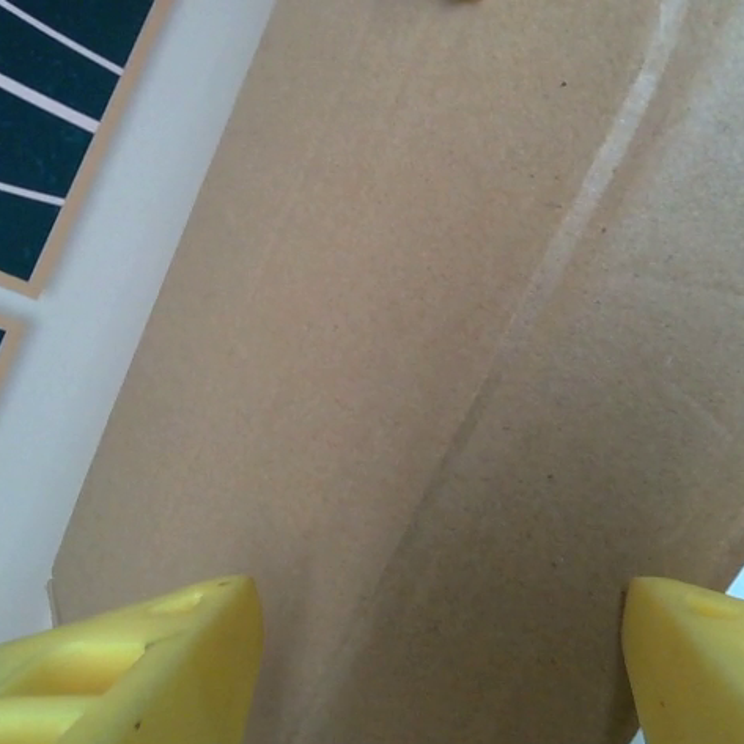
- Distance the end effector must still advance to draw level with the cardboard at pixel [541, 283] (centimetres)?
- 2.8 cm
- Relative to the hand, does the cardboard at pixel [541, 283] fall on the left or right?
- right
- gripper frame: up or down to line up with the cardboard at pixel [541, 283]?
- up
